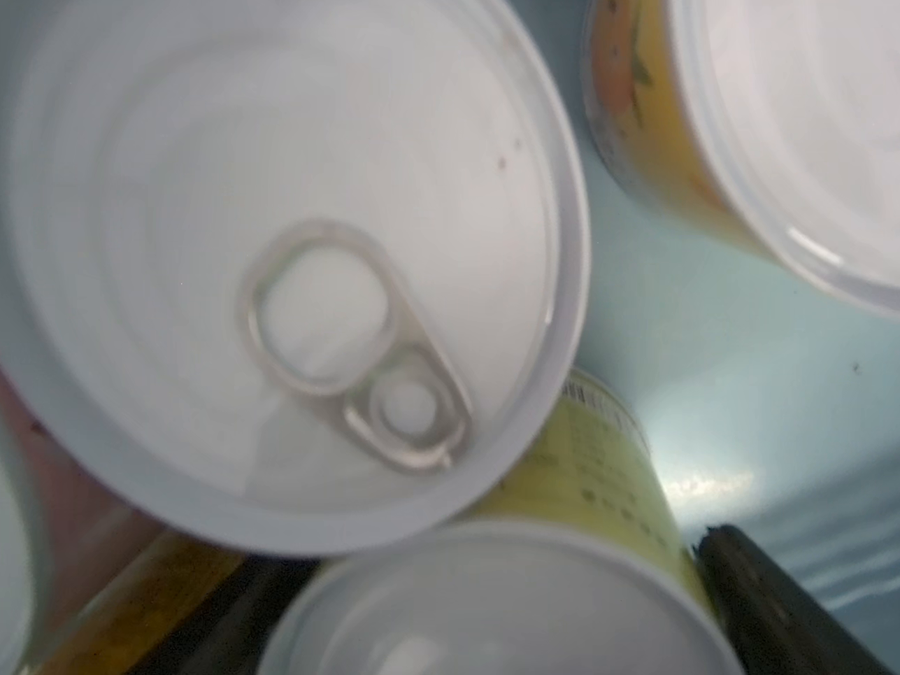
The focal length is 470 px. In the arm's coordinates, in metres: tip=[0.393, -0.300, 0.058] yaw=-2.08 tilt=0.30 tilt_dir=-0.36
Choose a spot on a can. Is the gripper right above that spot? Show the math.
Can: at (886, 73)
Where the gripper would land: (514, 551)
Offset right in the picture ≈ 0.041 m
Offset up in the picture ≈ 0.078 m
Picture right, in the arm's axes = (cos(yaw), sin(yaw)) = (cos(-2.08), sin(-2.08)) = (-0.487, -0.873)
Picture up, in the arm's axes = (-sin(yaw), cos(yaw)) = (0.873, -0.487)
Move = offset right · picture right + offset up · picture up = 0.041 · (-0.487, -0.873) + 0.078 · (0.873, -0.487) = (0.048, -0.074) m
Goal = tip + move = (0.393, -0.300) + (0.048, -0.074) = (0.441, -0.374) m
Length of the move = √(0.048² + (-0.074)²) = 0.088 m
Lined up (within 0.02 m)? 0.088 ≥ 0.02, so no
